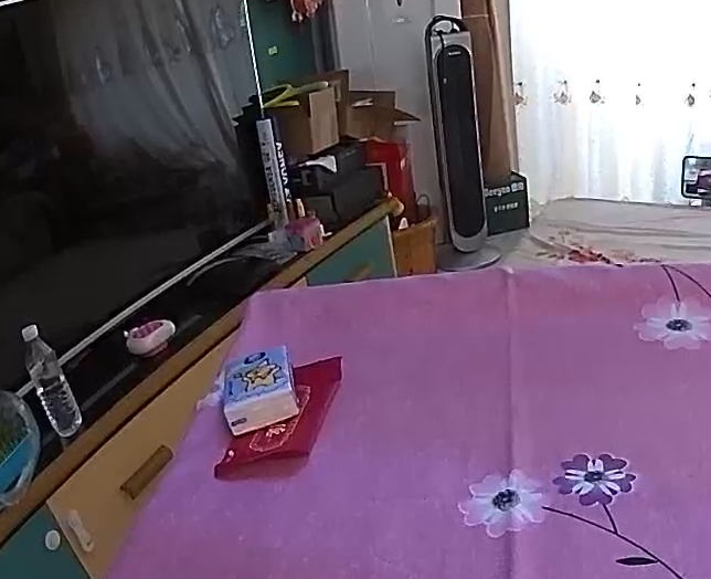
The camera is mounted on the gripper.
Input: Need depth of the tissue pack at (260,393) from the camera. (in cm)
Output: 47 centimetres
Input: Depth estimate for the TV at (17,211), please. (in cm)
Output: 141 centimetres
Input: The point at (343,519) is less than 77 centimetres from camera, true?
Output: yep
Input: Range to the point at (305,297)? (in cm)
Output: 63 centimetres
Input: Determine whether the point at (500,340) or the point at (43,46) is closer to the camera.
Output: the point at (500,340)
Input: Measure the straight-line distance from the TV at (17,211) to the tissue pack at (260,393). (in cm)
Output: 121 centimetres
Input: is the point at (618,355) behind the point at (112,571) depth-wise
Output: yep
